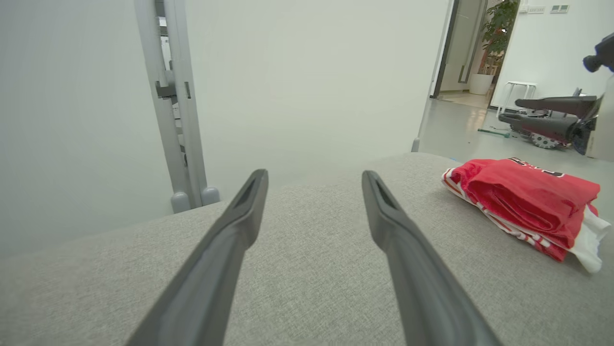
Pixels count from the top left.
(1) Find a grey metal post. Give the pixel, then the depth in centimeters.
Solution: (167, 96), 50.5 centimetres
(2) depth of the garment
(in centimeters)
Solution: Roughly 27.6 centimetres.
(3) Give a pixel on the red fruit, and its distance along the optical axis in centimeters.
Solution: No red fruit visible.
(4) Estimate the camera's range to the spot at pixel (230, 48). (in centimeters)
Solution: Roughly 52.7 centimetres.
